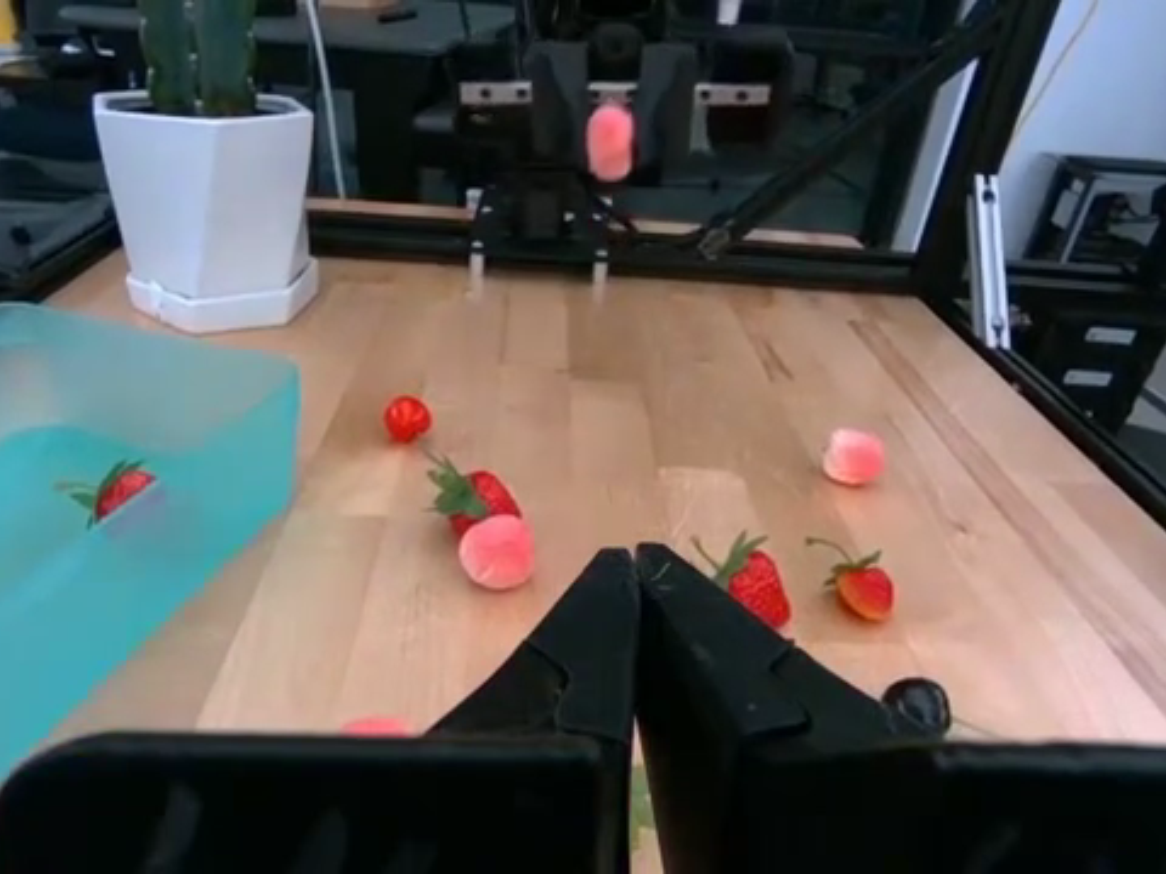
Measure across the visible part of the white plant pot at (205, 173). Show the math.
Actual span ≈ 11.8 cm
Edge pixels: (116, 212), (303, 207)
Span in pixels = sqrt((303 - 116)^2 + (212 - 207)^2) = 187 px
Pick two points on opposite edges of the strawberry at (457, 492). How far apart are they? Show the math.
Actual span ≈ 3.1 cm
Edge pixels: (436, 501), (497, 478)
Span in pixels = sqrt((497 - 436)^2 + (501 - 478)^2) = 65 px
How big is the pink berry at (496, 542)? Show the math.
Actual span ≈ 3.2 cm
Edge pixels: (496, 515), (496, 588)
Span in pixels = 588 - 515 = 73 px
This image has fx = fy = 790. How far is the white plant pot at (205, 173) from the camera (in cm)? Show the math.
Distance from the camera = focal length * actual span / span in pixels = 790 * 11.8 / 187 = 49.9 cm
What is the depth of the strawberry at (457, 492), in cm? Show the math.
Distance from the camera = focal length * actual span / span in pixels = 790 * 3.1 / 65 = 37.7 cm
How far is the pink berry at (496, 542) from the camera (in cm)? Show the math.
Distance from the camera = focal length * actual span / span in pixels = 790 * 3.2 / 73 = 34.6 cm
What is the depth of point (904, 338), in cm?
64.0
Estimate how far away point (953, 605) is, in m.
0.366
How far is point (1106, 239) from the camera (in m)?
3.097
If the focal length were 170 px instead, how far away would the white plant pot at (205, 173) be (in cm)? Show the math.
Distance from the camera = focal length * actual span / span in pixels = 170 * 11.8 / 187 = 10.7 cm
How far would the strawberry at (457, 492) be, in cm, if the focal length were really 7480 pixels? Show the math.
Distance from the camera = focal length * actual span / span in pixels = 7480 * 3.1 / 65 = 356.7 cm
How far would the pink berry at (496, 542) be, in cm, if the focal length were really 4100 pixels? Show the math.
Distance from the camera = focal length * actual span / span in pixels = 4100 * 3.2 / 73 = 179.7 cm
